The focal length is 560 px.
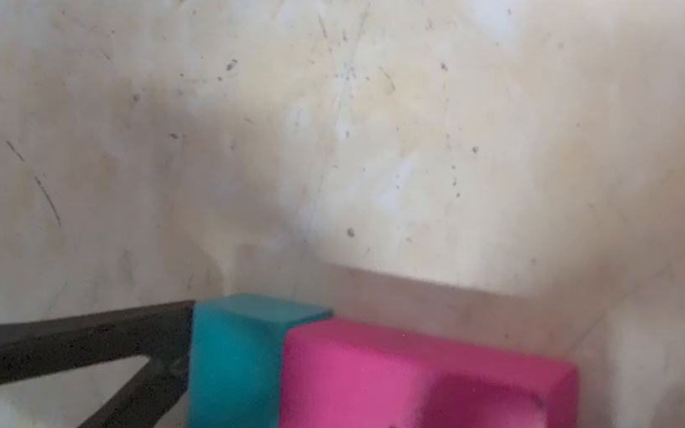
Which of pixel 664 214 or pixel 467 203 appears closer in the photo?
pixel 664 214

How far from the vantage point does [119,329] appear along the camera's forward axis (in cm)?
15.5

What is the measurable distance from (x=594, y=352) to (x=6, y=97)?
228mm

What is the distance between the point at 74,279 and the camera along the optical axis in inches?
8.32

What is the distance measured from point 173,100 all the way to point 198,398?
7.9cm

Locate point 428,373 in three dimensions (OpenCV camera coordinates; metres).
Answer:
(0.016, 0.027, 0.103)

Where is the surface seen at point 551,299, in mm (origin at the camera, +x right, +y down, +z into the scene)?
(40, 16, 102)

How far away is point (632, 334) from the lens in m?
0.09

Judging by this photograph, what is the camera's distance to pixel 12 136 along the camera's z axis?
240 mm

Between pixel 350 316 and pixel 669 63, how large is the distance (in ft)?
0.28

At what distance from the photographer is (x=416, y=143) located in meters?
0.12

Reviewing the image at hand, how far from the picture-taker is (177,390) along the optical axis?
0.17 metres

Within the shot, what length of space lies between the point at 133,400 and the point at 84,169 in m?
0.08

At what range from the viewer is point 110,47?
0.20 m

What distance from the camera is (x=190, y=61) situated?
0.17 metres

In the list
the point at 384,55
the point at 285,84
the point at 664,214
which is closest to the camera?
the point at 664,214

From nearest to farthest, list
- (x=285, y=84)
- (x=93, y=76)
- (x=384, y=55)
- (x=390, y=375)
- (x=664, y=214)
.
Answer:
(x=664, y=214), (x=390, y=375), (x=384, y=55), (x=285, y=84), (x=93, y=76)

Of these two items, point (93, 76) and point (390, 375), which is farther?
point (93, 76)

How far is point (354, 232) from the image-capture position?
13.5 centimetres

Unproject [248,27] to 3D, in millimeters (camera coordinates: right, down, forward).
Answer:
(-23, -47, 159)

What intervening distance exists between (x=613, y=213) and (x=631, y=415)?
0.03 meters

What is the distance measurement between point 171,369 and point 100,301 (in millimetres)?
50

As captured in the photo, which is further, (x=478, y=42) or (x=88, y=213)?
(x=88, y=213)
